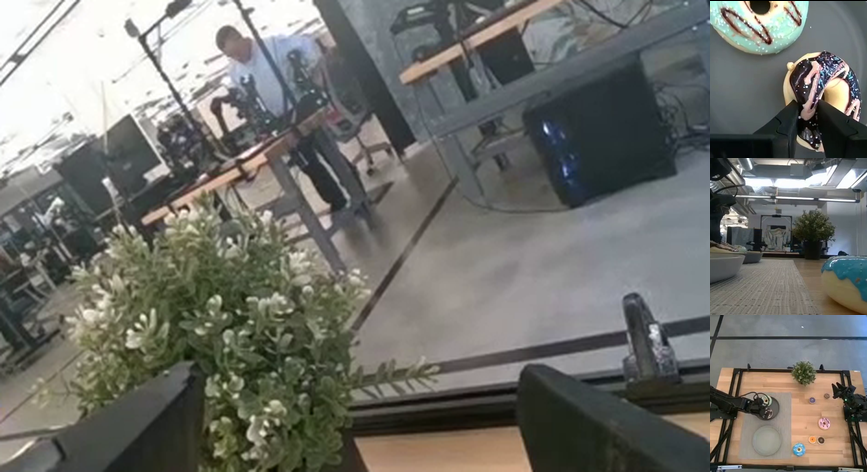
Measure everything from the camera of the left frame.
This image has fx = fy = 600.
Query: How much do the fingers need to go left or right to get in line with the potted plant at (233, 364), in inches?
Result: Close to 1.9 inches to the left.
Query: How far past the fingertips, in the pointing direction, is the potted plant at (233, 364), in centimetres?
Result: Something like 14.6 centimetres.
